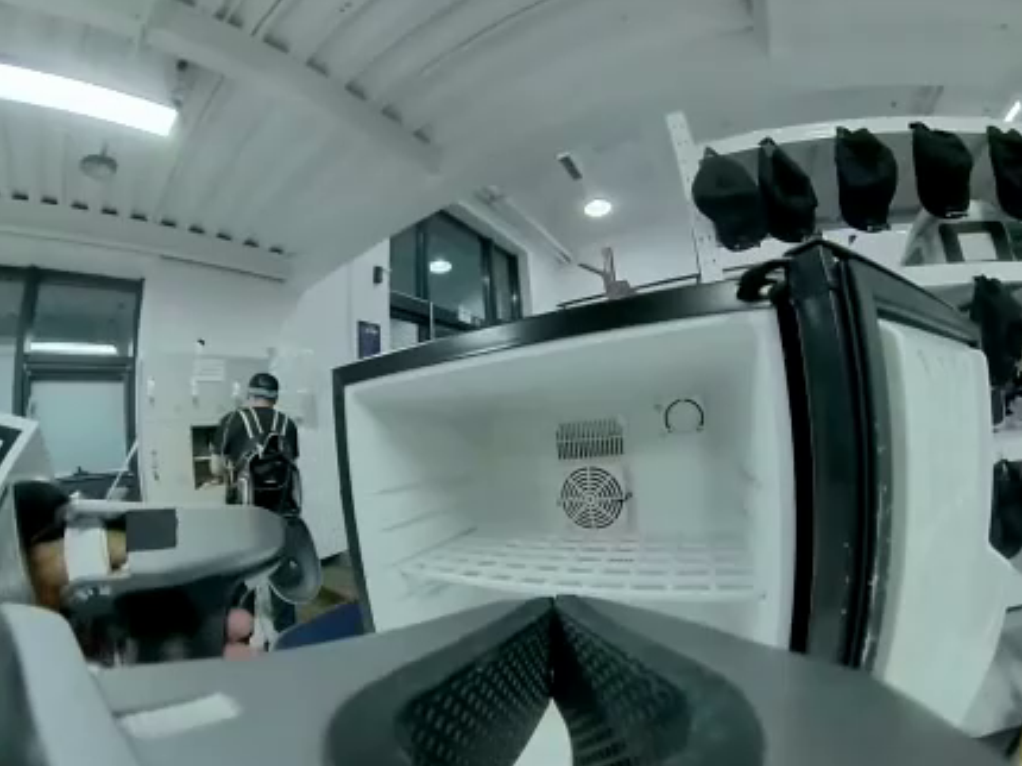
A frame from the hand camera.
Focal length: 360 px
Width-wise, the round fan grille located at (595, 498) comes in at 9.6 centimeters.
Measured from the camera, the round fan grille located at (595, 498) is 50.0 centimeters away.
